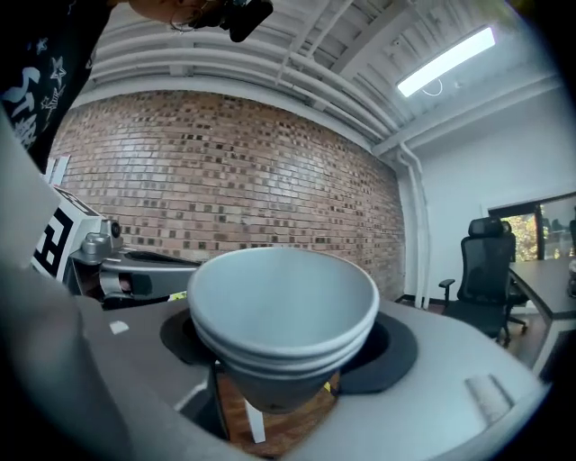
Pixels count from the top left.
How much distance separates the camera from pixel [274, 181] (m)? 0.975 metres
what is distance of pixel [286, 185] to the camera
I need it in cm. 101.2 centimetres
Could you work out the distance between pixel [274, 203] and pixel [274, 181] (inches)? 6.9 inches
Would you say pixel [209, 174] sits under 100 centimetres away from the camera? Yes
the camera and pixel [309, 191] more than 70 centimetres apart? Yes
